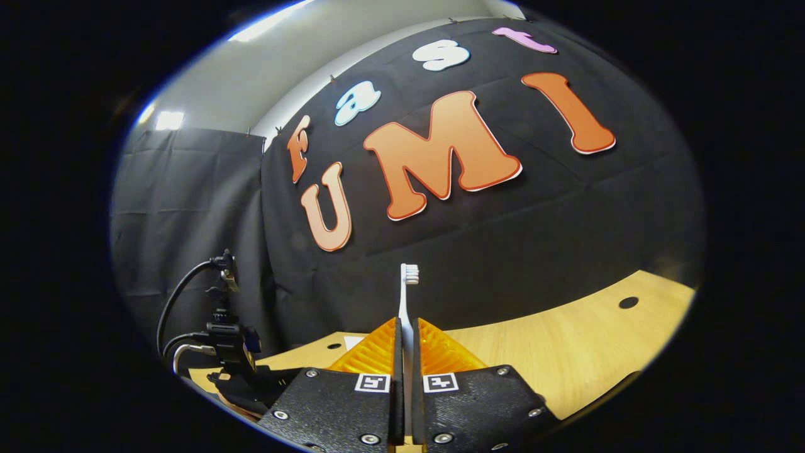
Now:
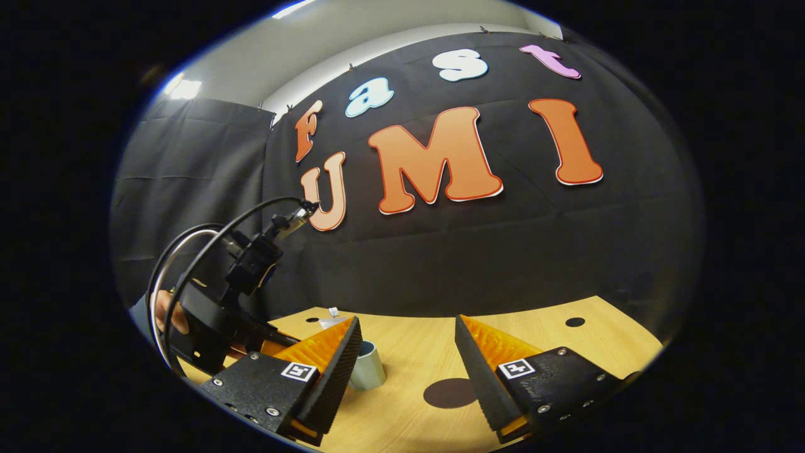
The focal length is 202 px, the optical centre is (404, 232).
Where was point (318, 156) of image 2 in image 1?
[314, 172]
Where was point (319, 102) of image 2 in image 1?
[307, 117]
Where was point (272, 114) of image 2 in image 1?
[261, 139]
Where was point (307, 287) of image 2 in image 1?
[324, 313]
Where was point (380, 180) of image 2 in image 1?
[384, 183]
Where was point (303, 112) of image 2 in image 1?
[292, 131]
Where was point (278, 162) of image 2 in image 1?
[275, 185]
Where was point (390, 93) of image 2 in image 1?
[377, 94]
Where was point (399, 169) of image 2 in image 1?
[403, 168]
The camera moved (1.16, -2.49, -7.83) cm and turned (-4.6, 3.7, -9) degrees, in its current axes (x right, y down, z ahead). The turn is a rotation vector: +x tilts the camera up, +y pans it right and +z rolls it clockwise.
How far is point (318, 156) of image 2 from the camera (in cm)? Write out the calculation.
In image 1: (314, 172)
Lens distortion: too large to triangulate
Depth: about 76.6 cm
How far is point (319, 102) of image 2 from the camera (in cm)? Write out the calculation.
In image 1: (307, 117)
Lens distortion: too large to triangulate
Depth: about 75.6 cm
